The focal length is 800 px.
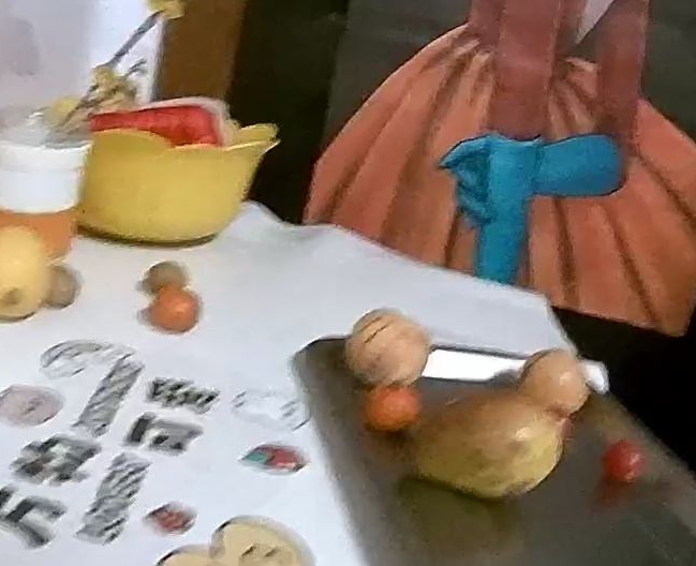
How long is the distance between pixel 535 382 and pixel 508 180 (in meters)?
0.616

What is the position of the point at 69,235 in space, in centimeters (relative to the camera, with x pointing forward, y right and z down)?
(58.4, -21.1, -4.1)

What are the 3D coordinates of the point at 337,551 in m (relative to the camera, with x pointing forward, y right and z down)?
(0.319, -0.004, 0.111)

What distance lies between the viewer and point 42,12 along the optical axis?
62.3 centimetres

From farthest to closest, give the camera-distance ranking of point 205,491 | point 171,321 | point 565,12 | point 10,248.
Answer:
1. point 565,12
2. point 171,321
3. point 10,248
4. point 205,491

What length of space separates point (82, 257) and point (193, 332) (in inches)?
5.94

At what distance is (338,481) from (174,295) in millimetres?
188

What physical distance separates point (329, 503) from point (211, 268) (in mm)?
329

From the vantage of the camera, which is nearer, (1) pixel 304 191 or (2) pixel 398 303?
(2) pixel 398 303

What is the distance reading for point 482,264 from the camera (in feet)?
3.614

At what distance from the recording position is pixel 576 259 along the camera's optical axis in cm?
110.6

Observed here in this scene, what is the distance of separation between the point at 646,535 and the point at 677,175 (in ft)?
2.688

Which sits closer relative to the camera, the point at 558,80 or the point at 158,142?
the point at 158,142

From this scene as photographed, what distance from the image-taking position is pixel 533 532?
14.25 inches

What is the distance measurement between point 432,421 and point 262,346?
0.165 metres

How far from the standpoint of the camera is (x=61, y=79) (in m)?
0.710

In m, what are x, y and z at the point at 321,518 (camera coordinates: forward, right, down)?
(0.340, -0.011, 0.103)

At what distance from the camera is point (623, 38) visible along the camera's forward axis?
1.012 metres

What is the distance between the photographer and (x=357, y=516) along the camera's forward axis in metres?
0.347

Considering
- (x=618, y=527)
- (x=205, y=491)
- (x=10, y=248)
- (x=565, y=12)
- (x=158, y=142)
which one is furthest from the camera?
(x=565, y=12)

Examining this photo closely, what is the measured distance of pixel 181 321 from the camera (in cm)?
50.1

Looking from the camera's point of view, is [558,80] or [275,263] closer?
[275,263]

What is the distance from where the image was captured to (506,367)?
1.808 feet
